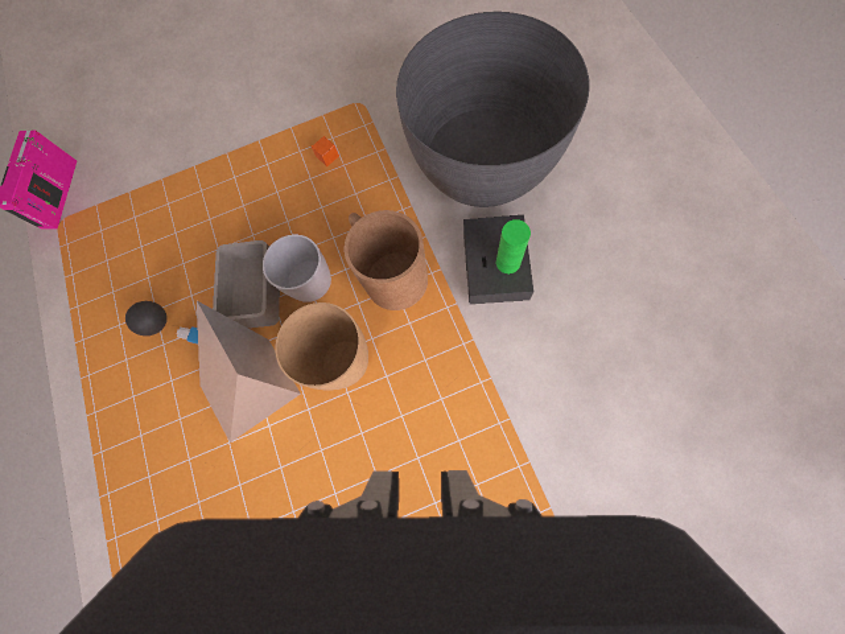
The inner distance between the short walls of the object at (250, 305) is 0.08 m.
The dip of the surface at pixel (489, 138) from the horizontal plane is 0°.
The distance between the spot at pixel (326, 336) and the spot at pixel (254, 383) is 0.10 m.
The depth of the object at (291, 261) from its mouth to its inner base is 0.05 m.
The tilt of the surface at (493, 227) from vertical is 90°.
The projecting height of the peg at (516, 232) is 0.07 m.
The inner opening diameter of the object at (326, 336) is 0.07 m.
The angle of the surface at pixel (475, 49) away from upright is 7°.
